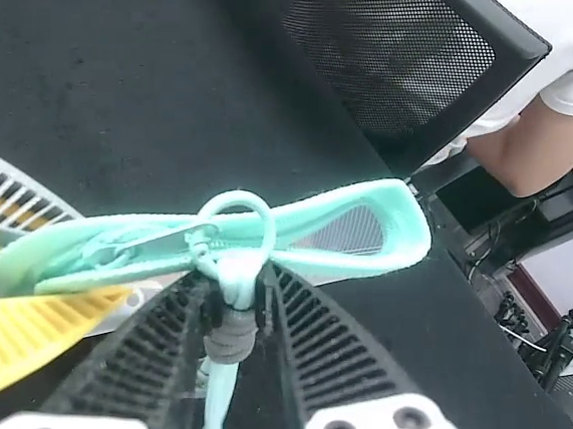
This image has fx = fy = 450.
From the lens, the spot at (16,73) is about 333 mm away.
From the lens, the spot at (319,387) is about 87 mm away.
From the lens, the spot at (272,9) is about 508 mm away.
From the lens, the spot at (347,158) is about 439 mm away.
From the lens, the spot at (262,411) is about 293 mm away.
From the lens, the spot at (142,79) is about 381 mm away.
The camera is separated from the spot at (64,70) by 352 mm.
